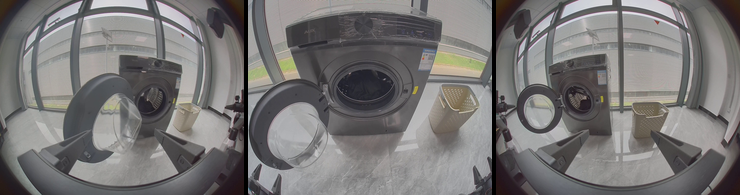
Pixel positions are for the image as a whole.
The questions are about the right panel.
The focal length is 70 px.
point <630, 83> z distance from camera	43.6 inches.
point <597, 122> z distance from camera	24.4 inches.
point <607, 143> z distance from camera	24.1 inches.
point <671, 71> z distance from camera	41.3 inches.
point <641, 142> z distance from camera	23.9 inches.
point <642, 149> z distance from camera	20.5 inches.
